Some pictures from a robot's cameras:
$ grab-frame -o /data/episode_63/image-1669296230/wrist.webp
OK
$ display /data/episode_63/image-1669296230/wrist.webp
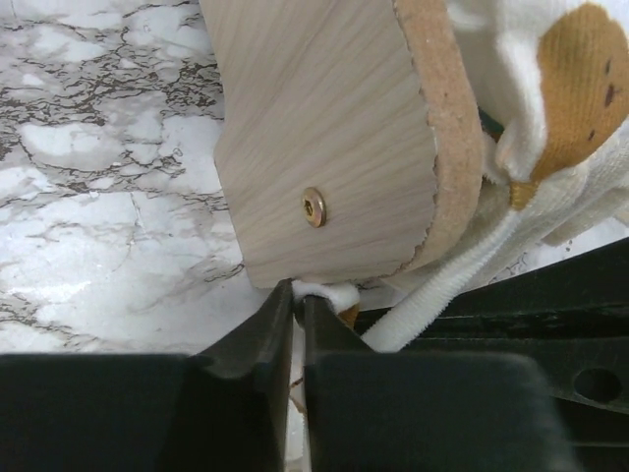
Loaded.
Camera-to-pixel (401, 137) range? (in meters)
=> 0.076 meters
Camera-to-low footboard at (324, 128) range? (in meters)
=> 0.099 meters
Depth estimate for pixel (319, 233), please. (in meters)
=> 0.117 meters
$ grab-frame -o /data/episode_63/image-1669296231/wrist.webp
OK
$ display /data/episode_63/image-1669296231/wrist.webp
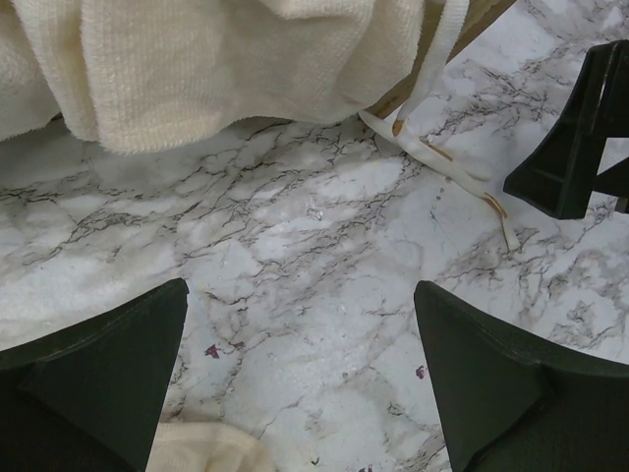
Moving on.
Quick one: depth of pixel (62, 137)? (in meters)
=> 0.232 meters
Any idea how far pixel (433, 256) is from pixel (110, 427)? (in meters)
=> 0.257 meters
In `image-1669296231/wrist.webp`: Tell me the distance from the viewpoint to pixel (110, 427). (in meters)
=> 0.094 meters
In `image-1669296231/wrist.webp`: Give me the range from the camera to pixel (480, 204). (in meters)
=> 0.326 meters
